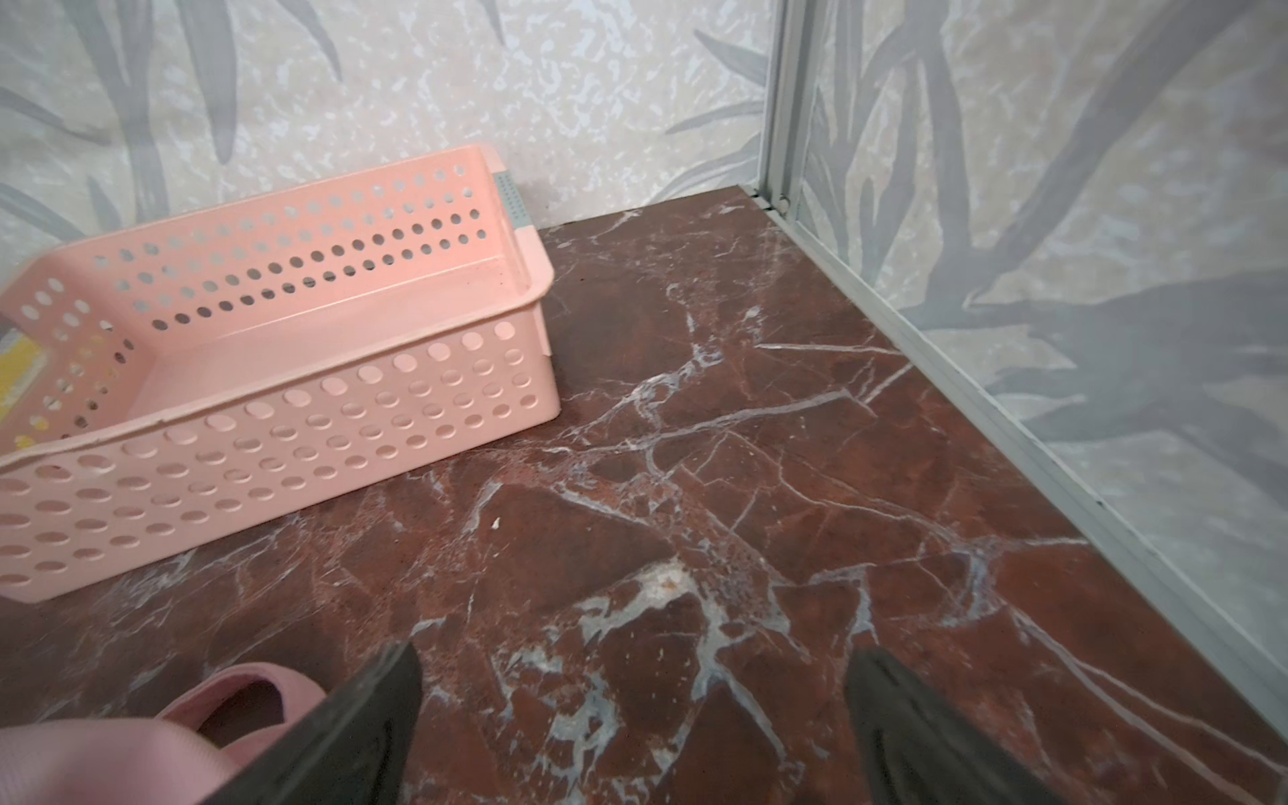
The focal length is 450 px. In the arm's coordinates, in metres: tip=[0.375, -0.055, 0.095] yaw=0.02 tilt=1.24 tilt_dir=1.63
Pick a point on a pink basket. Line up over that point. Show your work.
Pink basket: at (279, 447)
Going straight down, the gripper lands at: (660, 750)
Offset right in the picture ≈ -0.169 m
Offset up in the picture ≈ 0.102 m
Picture right, in the arm's axes = (cos(yaw), sin(yaw)) = (cos(0.02), sin(0.02)) = (1.000, 0.020)
Picture up, in the arm's axes = (-sin(yaw), cos(yaw)) = (-0.020, 1.000)
Move = offset right × picture right + offset up × picture up = -0.169 × (1.000, 0.020) + 0.102 × (-0.020, 1.000) = (-0.171, 0.099) m
New position = tip + move = (0.375, -0.055) + (-0.171, 0.099) = (0.204, 0.044) m
Length of the move = √((-0.171)² + 0.099²) = 0.198 m
Already lined up (within 0.02 m)? 0.198 ≥ 0.02, so no
